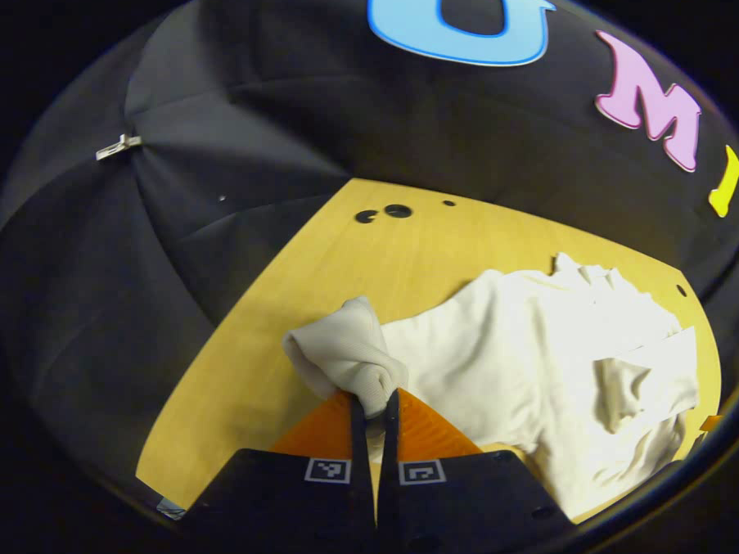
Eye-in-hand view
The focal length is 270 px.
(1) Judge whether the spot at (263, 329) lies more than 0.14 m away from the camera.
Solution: Yes.
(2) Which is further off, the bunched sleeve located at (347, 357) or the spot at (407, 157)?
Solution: spot at (407, 157)
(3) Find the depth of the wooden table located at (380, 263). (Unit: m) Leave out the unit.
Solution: 0.379
